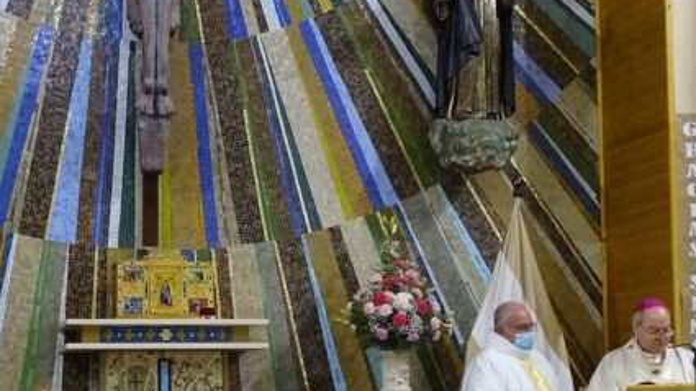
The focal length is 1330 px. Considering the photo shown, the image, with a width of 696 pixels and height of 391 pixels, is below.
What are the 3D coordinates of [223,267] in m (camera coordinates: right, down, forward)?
(-0.83, 0.48, 8.83)

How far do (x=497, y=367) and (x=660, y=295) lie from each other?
5.18ft

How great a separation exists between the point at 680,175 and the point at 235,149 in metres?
2.86

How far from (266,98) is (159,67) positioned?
2.81 feet

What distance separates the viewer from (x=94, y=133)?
8820mm

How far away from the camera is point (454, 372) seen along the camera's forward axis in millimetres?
9054

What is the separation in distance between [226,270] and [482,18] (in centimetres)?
235

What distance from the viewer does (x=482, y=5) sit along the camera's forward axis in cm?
898

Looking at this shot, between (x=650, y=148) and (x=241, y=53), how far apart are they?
2761mm

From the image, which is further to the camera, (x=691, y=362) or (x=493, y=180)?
(x=493, y=180)

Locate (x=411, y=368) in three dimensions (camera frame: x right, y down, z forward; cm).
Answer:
(42, 116, 891)

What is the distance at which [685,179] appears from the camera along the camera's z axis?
341 inches

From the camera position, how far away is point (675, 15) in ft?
28.9

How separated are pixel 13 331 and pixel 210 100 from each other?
2.08 m

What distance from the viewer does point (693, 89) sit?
28.8ft

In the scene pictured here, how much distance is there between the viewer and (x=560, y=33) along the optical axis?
9554 millimetres

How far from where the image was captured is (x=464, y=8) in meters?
8.96

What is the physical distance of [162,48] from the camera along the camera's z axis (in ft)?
28.6

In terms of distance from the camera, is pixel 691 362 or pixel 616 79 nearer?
pixel 691 362

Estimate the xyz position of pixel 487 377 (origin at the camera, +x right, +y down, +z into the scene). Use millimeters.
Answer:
(764, 1007, 7441)
